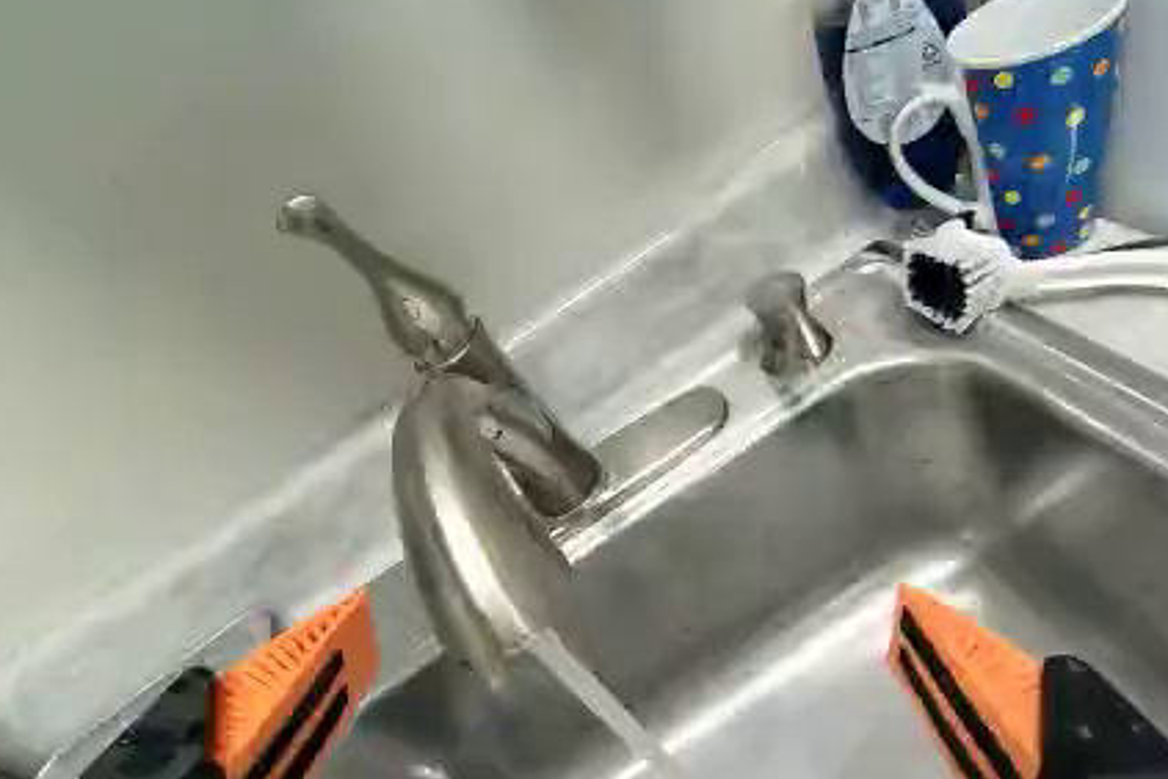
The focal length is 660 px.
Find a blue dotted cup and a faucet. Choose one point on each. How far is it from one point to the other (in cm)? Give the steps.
Blue dotted cup: at (1034, 53), depth: about 33.9 cm
Faucet: at (487, 468), depth: about 23.4 cm
Difference across the image: about 33.7 cm
Depth difference = 33.9 - 23.4 = 10.5 cm
Straight-line distance = sqrt(difference across the image^2 + depth difference^2) = sqrt(33.7^2 + 10.5^2) = 35.3 cm
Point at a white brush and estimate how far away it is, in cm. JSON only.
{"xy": [962, 274], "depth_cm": 39.8}
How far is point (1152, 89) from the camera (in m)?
0.366
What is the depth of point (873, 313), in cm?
47.8
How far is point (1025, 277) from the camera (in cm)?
39.9
